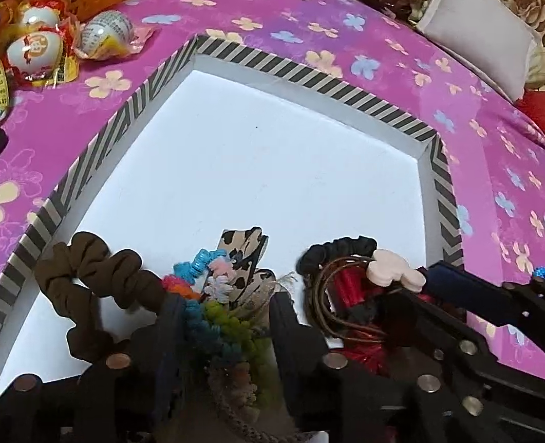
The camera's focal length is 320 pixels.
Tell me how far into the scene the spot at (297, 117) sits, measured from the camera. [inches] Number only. 9.7
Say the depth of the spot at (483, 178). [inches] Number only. 12.3
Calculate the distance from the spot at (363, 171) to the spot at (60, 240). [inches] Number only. 8.3
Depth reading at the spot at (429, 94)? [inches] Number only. 14.4
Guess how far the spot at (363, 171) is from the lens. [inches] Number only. 9.4
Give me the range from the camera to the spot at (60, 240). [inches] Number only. 5.3
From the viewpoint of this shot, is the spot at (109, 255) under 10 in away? yes
